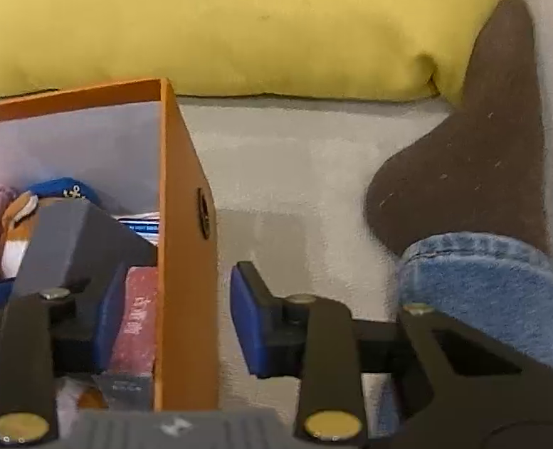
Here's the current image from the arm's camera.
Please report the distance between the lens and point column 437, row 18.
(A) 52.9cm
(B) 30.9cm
(B)
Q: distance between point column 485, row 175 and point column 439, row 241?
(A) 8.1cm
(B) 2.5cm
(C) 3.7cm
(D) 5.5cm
(D)
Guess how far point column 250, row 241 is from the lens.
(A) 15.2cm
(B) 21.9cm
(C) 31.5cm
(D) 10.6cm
(C)
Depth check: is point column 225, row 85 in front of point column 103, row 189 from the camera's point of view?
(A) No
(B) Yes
(A)
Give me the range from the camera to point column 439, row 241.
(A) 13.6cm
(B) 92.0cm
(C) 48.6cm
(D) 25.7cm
(D)
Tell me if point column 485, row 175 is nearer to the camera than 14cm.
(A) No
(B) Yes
(A)
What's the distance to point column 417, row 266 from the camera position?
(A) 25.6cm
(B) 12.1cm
(A)
